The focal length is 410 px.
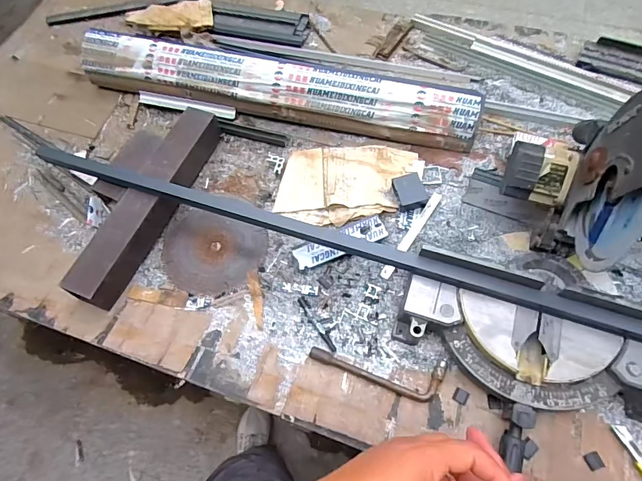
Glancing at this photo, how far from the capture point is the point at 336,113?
3.323 feet

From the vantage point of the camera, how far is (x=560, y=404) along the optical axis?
0.702 meters

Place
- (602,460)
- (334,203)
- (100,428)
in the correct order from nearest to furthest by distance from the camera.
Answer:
(602,460) < (334,203) < (100,428)

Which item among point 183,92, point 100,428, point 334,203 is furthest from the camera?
point 100,428

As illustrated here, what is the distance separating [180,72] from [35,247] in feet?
1.796

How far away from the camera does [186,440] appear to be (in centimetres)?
136.3

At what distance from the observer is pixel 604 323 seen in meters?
0.737

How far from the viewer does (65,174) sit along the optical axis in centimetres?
105.6

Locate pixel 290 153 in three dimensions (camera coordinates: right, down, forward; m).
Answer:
(-0.079, -0.224, 1.056)

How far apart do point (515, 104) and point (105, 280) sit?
3.481 feet

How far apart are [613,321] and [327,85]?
77.6cm

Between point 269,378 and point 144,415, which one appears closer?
point 269,378

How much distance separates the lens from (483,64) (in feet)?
3.686

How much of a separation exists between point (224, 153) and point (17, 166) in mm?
529

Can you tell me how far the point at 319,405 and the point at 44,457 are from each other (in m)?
1.164

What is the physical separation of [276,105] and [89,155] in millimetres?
502

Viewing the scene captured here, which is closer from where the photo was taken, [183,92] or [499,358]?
[499,358]

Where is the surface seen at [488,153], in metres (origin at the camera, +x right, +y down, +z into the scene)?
(0.407, -0.211, 1.001)

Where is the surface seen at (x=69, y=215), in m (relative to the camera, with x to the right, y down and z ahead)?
(-0.611, -0.060, 1.001)

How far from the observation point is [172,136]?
1.020 metres

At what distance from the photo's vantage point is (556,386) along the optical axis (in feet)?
2.324

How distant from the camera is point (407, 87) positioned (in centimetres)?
97.8

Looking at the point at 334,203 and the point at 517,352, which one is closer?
the point at 517,352
